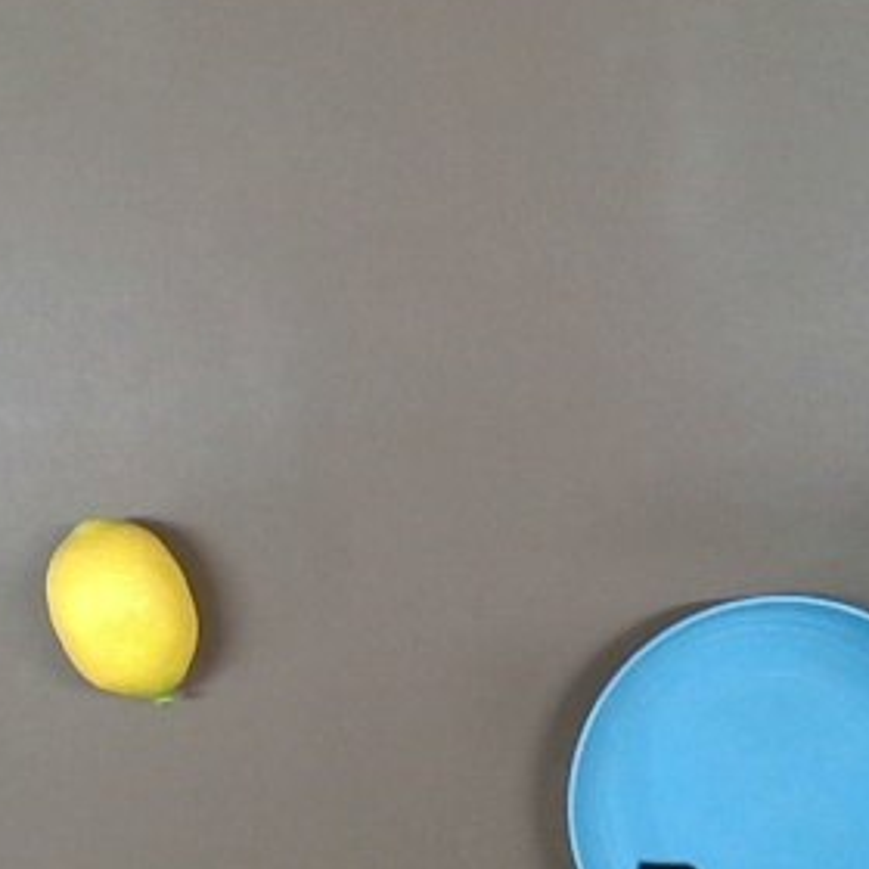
The breadth of the lemon is about 0.064 m.
A string stretched from the blue plate at [777, 746] to the lemon at [116, 591] would measure 0.320 m.
